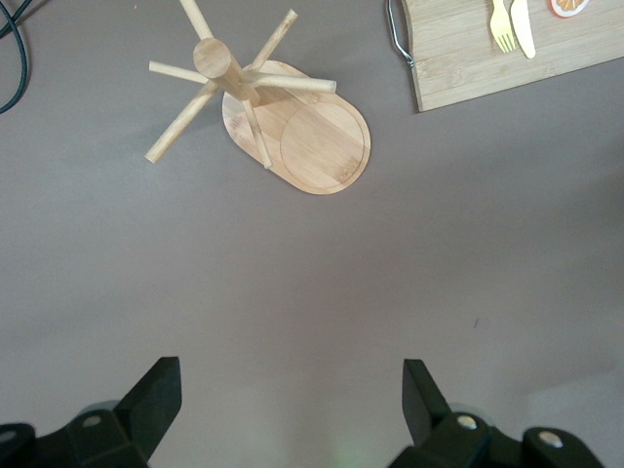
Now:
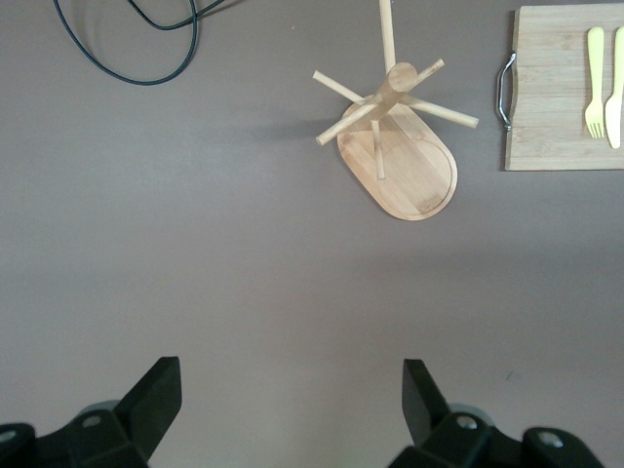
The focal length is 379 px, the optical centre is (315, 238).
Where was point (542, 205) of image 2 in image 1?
[469, 139]
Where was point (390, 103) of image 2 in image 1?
[231, 86]
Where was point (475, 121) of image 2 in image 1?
[330, 84]
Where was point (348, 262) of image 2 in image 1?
[279, 254]
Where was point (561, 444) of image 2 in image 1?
on the gripper
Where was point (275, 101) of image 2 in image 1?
[144, 100]
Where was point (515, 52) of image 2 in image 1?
out of view
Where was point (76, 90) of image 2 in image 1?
out of view
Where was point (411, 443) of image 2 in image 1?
on the gripper
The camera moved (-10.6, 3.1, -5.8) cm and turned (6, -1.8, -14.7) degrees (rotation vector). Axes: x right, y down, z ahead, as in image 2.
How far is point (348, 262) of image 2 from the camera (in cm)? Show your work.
In image 1: (279, 254)
Lens distortion: small
Without the rotation = (279, 254) rotated by (-6, 1.8, 14.7) degrees = (283, 285)
Shift in x = 283 - 348 = -65 px
Pixels from centre = 283 - 315 = -32 px
Depth = (focal length * move right - pixels from centre * move ahead) / shift = (379 * (-10.6) - (-32) * (-5.8)) / (-65) = (-4017.4 - 185.6) / (-65) = -4203 / (-65) = 64.7 cm
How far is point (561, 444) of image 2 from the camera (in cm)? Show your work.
In image 1: it moves with the camera, so can't triangulate
Estimated depth ≈ 9.3 cm
